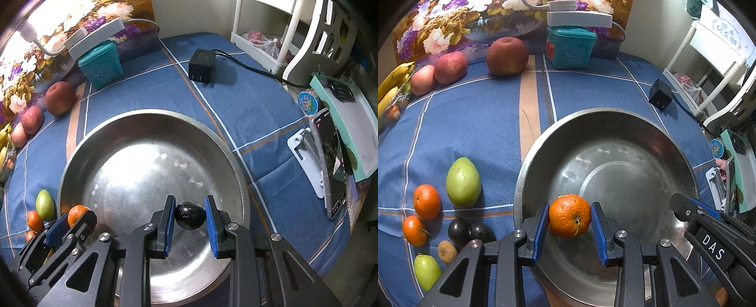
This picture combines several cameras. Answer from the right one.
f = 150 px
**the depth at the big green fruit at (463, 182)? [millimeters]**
108 mm

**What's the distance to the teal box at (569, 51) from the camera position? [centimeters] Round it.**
22 cm

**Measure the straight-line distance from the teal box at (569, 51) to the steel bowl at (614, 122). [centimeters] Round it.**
16 cm

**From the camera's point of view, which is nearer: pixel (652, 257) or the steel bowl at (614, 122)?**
Pixel (652, 257)

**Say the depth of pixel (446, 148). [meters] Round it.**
0.15 m

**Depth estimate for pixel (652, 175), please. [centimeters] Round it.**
18 cm

